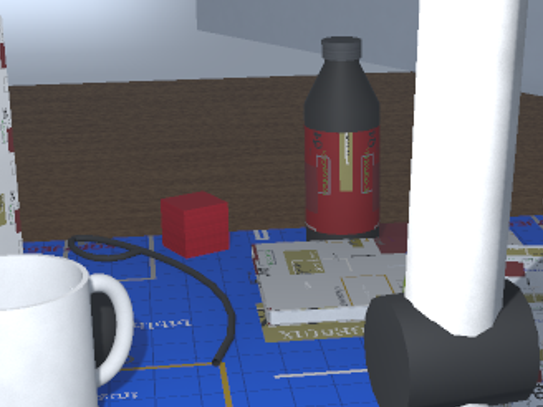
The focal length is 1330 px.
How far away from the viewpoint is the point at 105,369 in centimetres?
75.2

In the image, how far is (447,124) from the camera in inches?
19.92

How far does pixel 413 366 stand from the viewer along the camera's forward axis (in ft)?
1.741

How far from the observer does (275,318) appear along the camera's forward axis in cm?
87.9

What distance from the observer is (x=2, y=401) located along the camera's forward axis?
0.670 metres

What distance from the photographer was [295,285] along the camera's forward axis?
919 mm

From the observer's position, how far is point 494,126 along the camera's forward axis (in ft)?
1.658

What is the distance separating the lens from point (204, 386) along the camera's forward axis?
792 mm

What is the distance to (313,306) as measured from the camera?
879mm

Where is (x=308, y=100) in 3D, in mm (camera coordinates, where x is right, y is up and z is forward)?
(28, 78, 1003)
